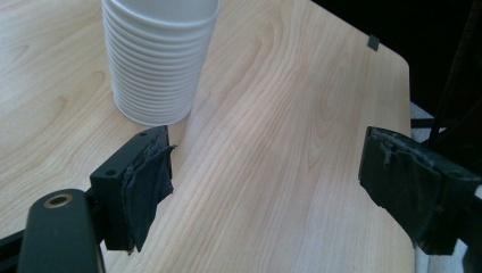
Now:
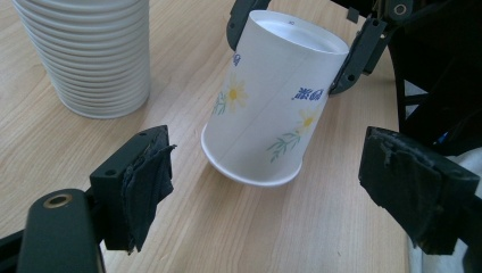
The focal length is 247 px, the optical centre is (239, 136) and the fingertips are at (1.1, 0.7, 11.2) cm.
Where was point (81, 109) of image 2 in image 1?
[133, 115]
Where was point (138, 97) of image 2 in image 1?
[183, 108]
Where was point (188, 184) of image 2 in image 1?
[225, 193]
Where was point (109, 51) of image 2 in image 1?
[167, 61]
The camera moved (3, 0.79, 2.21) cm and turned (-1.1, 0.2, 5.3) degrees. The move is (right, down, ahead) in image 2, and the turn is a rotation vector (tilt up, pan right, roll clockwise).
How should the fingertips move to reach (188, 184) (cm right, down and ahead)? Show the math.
Match in image 1: (225, 193)
Lens distortion: small
Without the rotation = (225, 193) rotated by (1.1, -0.2, -5.3) degrees = (229, 189)
Shift in x = 229 - 188 = 41 px
Pixels from centre = 229 - 239 = -10 px
Depth = (focal length × move right - pixels from centre × move ahead) / shift = (247 × 3 - (-10) × 2.21) / 41 = (741 - (-22.1)) / 41 = 763.1 / 41 = 18.6 cm
Right of the camera = (x - centre x) × depth / focal length = (188 - 239) × 18.6 / 247 = -3.8 cm
Down from the camera = (y - centre y) × depth / focal length = (184 - 136) × 18.6 / 247 = 3.6 cm
From the fingertips = (right, down, depth) - fingertips = (-3.8, 3.6, 18.6) - (1.1, 0.7, 11.2) = (-4.9, 2.9, 7.4) cm
Would the fingertips close on that exact spot? no
